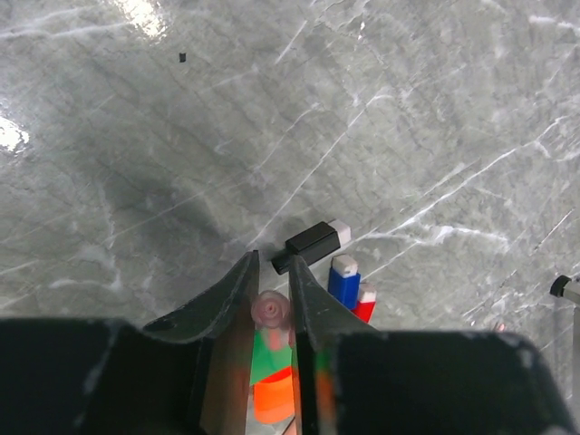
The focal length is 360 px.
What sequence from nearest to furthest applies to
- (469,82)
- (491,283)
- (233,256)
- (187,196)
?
(187,196) < (233,256) < (469,82) < (491,283)

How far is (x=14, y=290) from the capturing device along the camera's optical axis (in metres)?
0.126

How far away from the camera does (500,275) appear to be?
0.294 metres

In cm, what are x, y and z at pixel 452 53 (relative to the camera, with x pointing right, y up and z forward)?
(8.3, 8.4, 17.8)

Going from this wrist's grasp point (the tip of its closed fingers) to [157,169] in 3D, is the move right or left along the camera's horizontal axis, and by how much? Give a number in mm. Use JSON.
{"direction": "left", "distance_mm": 43}

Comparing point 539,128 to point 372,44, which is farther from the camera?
point 539,128

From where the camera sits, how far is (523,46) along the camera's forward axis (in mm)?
200

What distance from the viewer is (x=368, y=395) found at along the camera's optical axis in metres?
0.030

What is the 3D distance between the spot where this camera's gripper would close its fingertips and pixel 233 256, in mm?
24

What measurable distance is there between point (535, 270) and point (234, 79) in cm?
32.5

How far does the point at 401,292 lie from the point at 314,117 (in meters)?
0.138

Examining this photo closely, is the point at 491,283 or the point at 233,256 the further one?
the point at 491,283

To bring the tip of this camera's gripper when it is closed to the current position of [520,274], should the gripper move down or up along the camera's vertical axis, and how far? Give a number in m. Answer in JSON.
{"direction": "down", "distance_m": 0.030}

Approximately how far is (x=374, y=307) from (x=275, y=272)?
3.38 inches

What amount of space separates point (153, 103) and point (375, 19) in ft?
0.327

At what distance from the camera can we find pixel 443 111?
19.1cm

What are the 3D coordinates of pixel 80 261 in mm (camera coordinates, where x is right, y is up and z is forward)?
(-79, -16, 133)

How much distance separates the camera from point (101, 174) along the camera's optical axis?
125 millimetres

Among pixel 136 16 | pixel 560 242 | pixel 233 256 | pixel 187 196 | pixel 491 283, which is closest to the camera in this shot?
pixel 136 16

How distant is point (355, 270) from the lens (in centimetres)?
18.9

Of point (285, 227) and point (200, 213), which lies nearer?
point (200, 213)

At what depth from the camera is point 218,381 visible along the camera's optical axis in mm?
65

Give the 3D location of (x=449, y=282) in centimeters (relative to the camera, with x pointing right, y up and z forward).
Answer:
(11.9, -4.6, 26.0)

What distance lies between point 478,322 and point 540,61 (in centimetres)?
20.9

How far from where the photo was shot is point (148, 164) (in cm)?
13.1

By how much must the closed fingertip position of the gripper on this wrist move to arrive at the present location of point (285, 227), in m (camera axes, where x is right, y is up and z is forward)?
(0.005, 0.014, 0.022)

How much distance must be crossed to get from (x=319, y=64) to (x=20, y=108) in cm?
10.7
